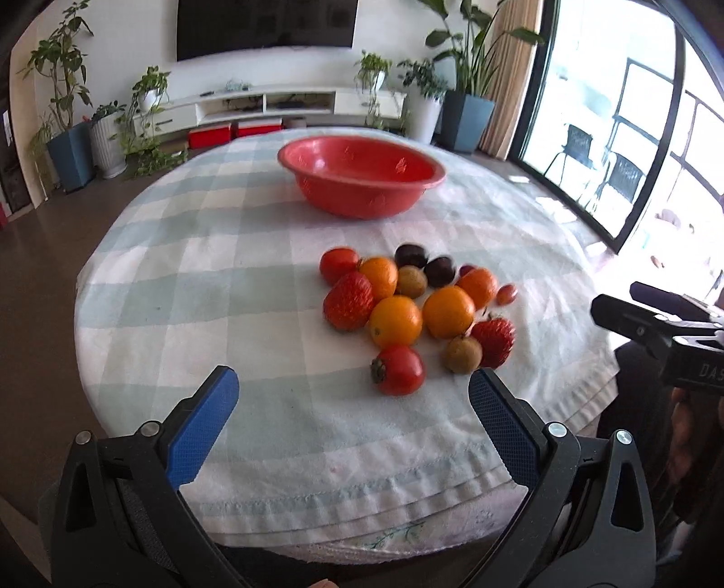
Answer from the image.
How long would a straight line from the green calyx at (379, 371) to the spot at (207, 412) be? I need it in cm. Digits only. 12.7
How long would a straight line from the empty red plastic bowl at (362, 183) to the red strawberry at (494, 342) be? I need it in cm. Digits only. 18.9
How long would a straight line from the spot at (133, 259) to the small brown round fruit at (462, 355) be? I need it in cm. Digits only. 35.2
How long would a straight line from the spot at (460, 292) to the spot at (450, 264) be? I need it in cm. Digits only. 4.6
How long would a straight line from the spot at (570, 289) to the spot at (328, 289) be? I need it in cm. Digits only. 32.2
depth check: the spot at (395, 121) vs the red strawberry at (494, 342), which is farther spot at (395, 121)
What is the depth value of the green calyx at (379, 371)? I need it in cm. Digits only. 18.5
